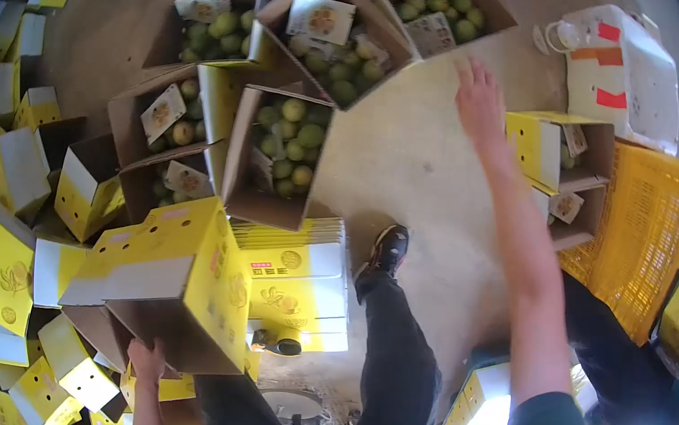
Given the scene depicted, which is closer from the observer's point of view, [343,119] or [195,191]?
[195,191]

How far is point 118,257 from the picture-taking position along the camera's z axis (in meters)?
0.430

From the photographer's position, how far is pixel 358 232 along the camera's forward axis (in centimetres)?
86.3

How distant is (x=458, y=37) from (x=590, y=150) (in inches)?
23.50

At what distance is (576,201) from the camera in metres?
0.632

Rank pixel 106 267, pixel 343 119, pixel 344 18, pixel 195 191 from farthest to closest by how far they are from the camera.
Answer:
pixel 343 119
pixel 195 191
pixel 344 18
pixel 106 267

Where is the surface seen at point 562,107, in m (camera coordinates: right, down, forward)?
(0.831, -0.413, 0.725)

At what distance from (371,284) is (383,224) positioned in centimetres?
20.7

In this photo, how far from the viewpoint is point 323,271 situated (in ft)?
2.422

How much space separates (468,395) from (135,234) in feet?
4.598

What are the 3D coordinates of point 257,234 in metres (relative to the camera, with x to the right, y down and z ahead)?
(-0.226, 0.060, 0.735)

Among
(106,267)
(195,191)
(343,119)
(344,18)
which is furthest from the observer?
(343,119)

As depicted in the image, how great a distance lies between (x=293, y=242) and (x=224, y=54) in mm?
522

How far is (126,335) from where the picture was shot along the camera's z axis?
1.281ft

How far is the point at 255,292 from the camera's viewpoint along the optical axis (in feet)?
2.531

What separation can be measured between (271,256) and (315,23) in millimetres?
594

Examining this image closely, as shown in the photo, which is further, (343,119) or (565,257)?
(565,257)

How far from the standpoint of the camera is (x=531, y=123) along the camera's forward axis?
23.84 inches

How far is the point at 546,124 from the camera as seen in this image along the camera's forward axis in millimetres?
522

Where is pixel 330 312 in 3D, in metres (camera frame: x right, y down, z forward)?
(-0.029, 0.303, 0.800)

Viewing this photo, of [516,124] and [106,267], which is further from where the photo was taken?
[516,124]

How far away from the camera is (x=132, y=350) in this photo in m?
0.378

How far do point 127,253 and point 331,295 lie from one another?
548 mm
